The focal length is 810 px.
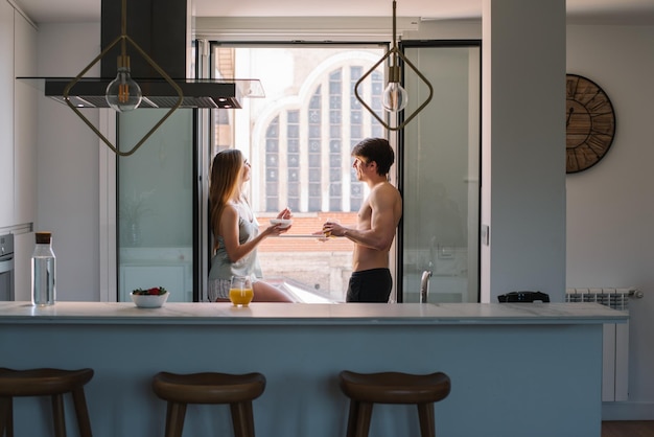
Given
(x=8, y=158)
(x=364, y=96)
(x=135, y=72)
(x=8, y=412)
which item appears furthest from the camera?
(x=364, y=96)

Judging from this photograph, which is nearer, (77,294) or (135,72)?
(135,72)

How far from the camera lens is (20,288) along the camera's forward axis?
15.6 ft

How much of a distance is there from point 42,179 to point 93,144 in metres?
0.40

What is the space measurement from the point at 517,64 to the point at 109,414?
2638 mm

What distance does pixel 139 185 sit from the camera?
211 inches

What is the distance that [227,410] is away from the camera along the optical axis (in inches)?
126

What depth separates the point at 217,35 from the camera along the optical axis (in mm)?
5359

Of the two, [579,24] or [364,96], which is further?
[364,96]

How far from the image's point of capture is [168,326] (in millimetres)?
3199

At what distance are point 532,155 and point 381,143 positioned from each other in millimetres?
907

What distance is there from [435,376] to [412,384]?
0.13 m

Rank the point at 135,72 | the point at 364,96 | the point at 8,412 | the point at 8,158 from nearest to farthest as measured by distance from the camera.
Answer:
the point at 8,412
the point at 135,72
the point at 8,158
the point at 364,96

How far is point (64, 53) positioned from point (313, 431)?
3.28 metres

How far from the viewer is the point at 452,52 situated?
531 cm

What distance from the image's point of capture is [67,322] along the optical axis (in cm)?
306

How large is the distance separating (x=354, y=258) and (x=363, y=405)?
1904mm

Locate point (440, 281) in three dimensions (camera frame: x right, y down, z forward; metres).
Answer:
(0.74, 0.41, 5.29)

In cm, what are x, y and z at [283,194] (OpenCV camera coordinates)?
(-102, -55, 1897)

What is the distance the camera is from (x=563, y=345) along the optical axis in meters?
3.23

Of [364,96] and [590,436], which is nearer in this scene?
[590,436]

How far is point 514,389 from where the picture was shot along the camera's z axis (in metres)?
3.23

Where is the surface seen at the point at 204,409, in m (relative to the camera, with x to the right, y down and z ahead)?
(-0.49, 0.76, 3.19)
